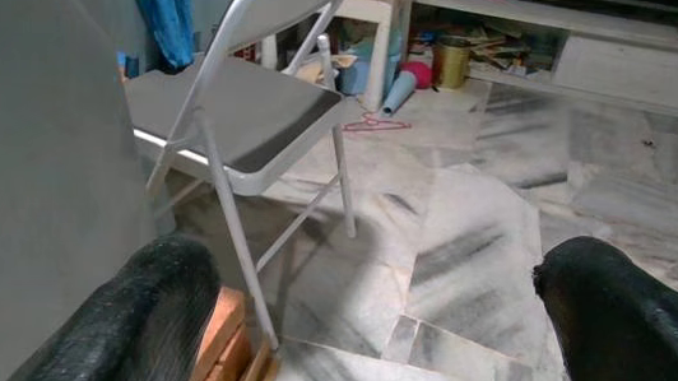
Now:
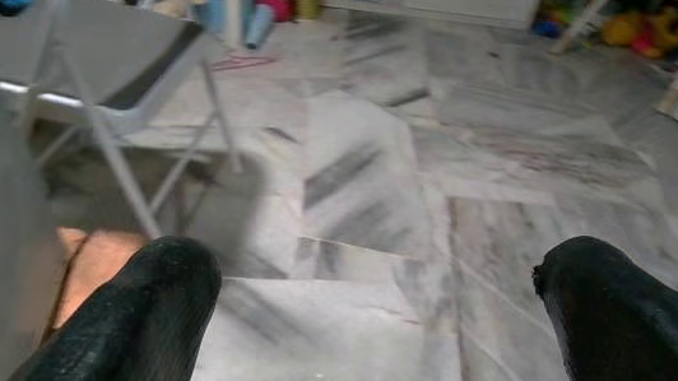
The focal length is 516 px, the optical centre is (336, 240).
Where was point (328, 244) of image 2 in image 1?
[429, 327]
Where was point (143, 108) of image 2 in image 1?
[265, 173]
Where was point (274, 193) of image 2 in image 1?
[383, 263]
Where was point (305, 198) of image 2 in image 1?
[413, 273]
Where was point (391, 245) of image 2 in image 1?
[498, 342]
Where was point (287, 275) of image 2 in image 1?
[380, 354]
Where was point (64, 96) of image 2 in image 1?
[197, 153]
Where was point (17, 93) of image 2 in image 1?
[158, 146]
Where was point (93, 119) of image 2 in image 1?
[218, 178]
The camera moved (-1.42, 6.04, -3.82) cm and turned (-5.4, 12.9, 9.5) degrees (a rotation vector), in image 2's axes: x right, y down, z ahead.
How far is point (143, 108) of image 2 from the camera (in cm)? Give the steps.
Match in image 1: (265, 173)
Lens distortion: small
With the camera's turn undone = (265, 173) rotated by (5.4, -12.9, -9.5) degrees = (123, 141)
Parallax in y = 141 − 108 = 33 px
Pixels from centre = 141 − 240 = -99 px
Depth = (focal length × move down − pixels from centre × move ahead) ÷ parallax = (516 × 6.04 − (-99) × (-3.82)) ÷ 33 = (3116.64 − 378.18) ÷ 33 = 2738.46 ÷ 33 = 83.0 cm
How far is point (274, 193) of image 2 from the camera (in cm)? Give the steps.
Match in image 1: (383, 263)
Lens distortion: small
With the camera's turn undone = (383, 263) rotated by (5.4, -12.9, -9.5) degrees = (266, 216)
Parallax in y = 216 − 193 = 23 px
Pixels from centre = 216 − 240 = -24 px
Depth = (focal length × move down − pixels from centre × move ahead) ÷ parallax = (516 × 6.04 − (-24) × (-3.82)) ÷ 23 = (3116.64 − 91.68) ÷ 23 = 3024.96 ÷ 23 = 131.5 cm
